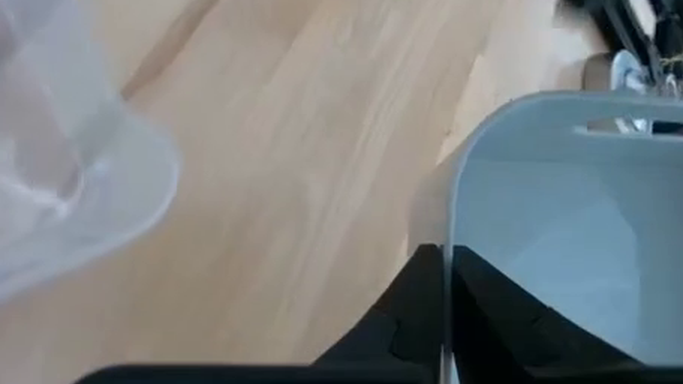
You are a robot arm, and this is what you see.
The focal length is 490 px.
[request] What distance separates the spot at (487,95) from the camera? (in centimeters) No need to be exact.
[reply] About 41 centimeters
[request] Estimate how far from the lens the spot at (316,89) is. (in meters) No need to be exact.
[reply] About 0.30 meters
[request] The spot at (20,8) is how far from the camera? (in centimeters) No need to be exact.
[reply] About 21 centimeters
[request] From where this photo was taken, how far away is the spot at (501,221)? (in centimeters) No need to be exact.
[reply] About 16 centimeters
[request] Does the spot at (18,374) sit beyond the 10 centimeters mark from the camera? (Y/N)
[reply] Y
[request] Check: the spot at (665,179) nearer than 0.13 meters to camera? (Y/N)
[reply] N
